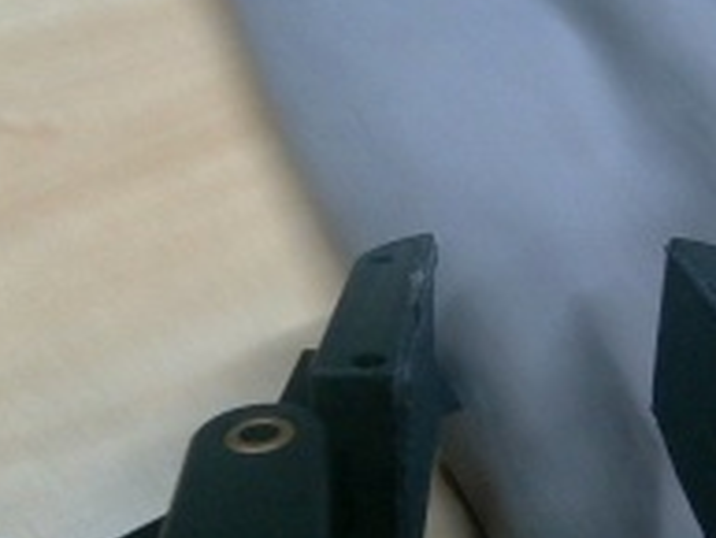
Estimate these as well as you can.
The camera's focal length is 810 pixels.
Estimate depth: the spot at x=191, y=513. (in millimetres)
Depth: 63 mm.
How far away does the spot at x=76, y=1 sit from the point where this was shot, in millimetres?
Depth: 181 mm.
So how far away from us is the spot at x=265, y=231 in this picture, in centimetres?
It's roughly 14 cm from the lens.
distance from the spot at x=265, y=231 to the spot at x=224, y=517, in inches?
Roughly 3 in in a straight line.
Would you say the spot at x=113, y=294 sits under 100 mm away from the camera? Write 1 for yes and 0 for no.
0
